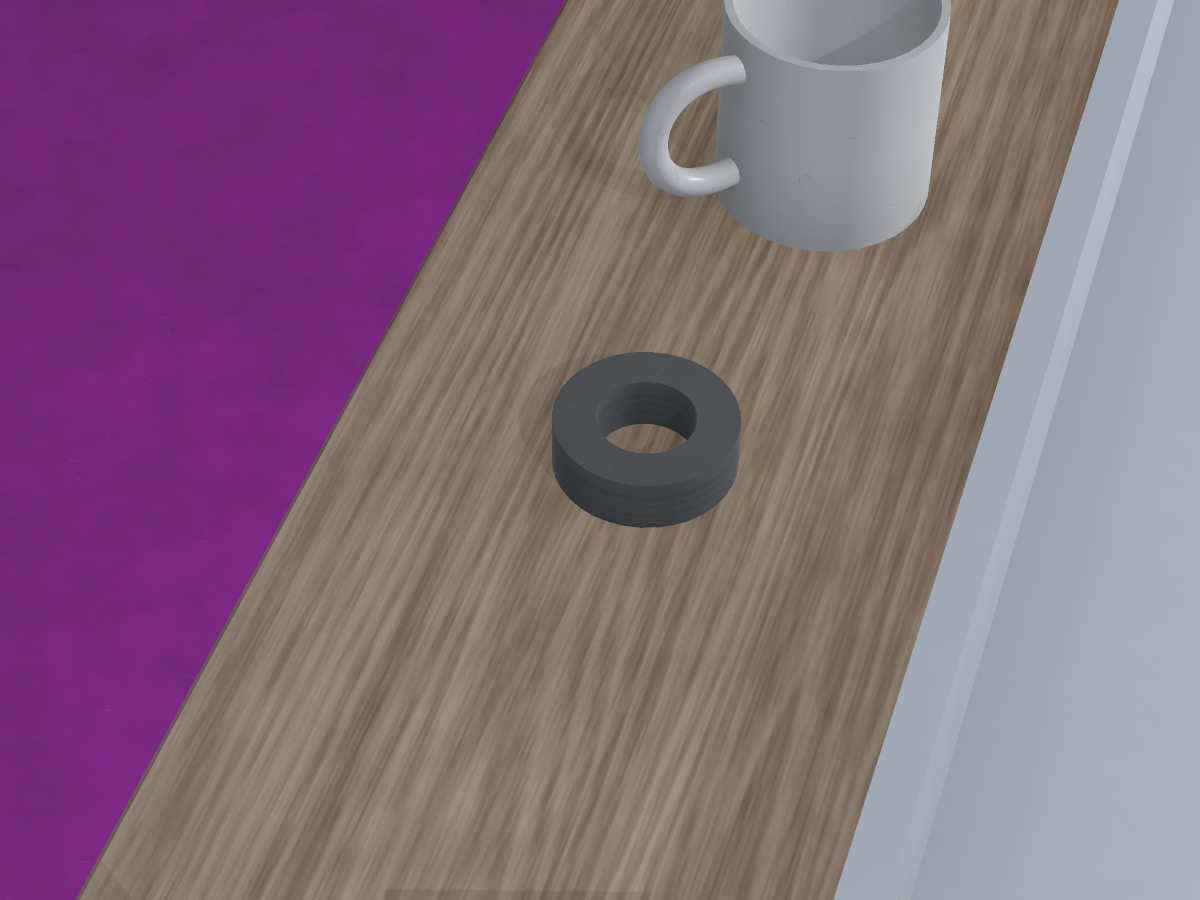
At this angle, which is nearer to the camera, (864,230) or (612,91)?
(864,230)

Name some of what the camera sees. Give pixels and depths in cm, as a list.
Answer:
- mug (813,120): 90.4 cm

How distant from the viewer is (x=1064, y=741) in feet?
2.597

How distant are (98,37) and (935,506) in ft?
5.335

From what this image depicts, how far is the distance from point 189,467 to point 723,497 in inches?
46.48

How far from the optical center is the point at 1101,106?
2.894 ft

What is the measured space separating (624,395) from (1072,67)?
0.255m

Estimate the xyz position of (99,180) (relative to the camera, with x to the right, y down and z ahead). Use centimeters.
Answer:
(-40.7, -21.9, 221.6)

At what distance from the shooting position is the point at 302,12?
2377 millimetres

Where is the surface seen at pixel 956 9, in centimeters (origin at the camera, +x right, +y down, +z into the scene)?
(13.6, -16.8, 104.2)

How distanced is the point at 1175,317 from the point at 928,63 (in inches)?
4.73

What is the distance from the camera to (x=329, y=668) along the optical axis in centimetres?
81.1

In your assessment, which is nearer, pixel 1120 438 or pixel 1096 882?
pixel 1096 882

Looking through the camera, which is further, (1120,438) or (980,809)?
(1120,438)

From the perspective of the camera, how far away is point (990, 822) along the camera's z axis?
77.1 centimetres

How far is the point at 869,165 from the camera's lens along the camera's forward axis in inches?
36.17

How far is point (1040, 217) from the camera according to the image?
3.143 feet

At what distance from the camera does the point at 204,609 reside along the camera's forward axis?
189.7 cm
